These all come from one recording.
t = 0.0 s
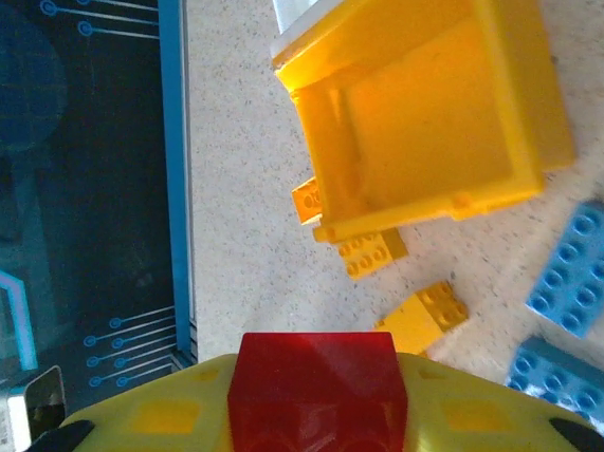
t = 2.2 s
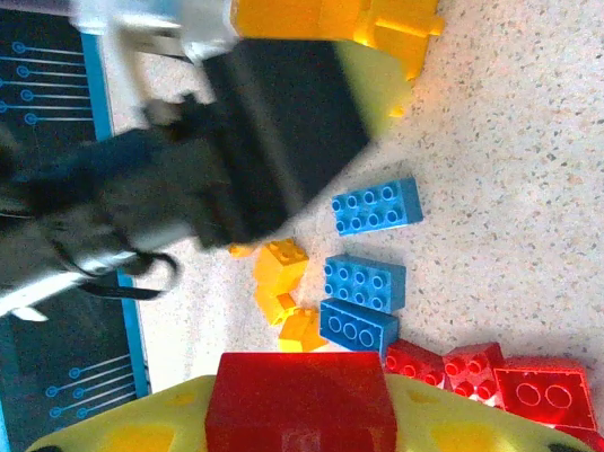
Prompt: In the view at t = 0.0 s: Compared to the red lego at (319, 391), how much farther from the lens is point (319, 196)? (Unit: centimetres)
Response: Around 22.9 cm

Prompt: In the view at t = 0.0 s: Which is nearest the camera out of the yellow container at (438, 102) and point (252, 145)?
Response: The yellow container at (438, 102)

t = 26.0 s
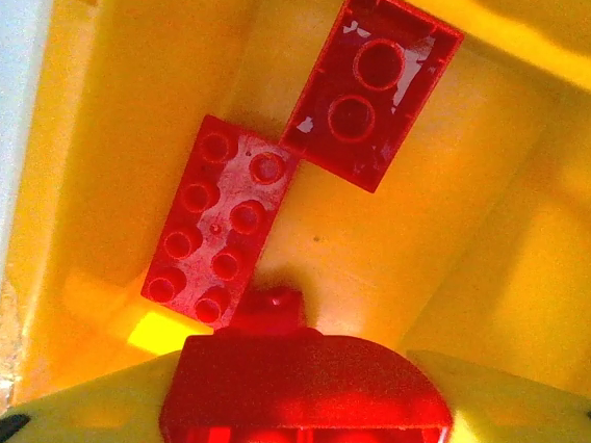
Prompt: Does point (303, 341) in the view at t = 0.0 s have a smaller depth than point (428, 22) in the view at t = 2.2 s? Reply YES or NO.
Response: YES

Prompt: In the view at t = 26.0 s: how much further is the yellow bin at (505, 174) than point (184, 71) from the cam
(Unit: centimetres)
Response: Around 3.8 cm

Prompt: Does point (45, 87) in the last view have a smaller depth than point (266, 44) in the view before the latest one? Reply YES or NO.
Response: YES

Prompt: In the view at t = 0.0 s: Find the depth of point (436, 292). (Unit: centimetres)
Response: Around 27.5 cm

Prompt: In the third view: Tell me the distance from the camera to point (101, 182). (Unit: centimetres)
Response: Around 8.4 cm

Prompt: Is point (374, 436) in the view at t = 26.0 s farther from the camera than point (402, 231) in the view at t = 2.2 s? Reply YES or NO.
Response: NO

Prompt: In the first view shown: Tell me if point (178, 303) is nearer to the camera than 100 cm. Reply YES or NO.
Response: YES

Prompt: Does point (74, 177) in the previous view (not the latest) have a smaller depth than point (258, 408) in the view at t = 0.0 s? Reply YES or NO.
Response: NO

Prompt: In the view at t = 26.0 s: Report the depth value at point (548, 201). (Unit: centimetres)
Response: Around 11.3 cm

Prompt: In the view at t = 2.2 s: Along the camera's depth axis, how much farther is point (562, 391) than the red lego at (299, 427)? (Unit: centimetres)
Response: Around 16.5 cm

